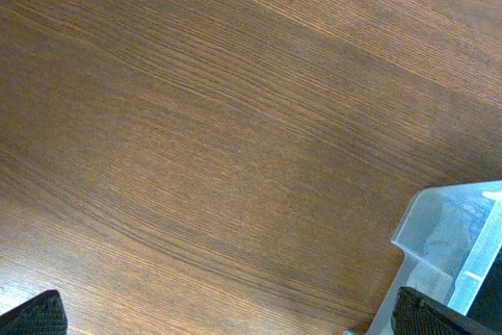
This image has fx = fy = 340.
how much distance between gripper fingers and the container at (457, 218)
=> Roughly 27.1 centimeters
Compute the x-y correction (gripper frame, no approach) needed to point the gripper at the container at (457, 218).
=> Right: 19.3 centimeters / down: 7.7 centimeters
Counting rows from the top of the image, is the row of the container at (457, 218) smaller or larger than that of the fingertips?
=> Smaller
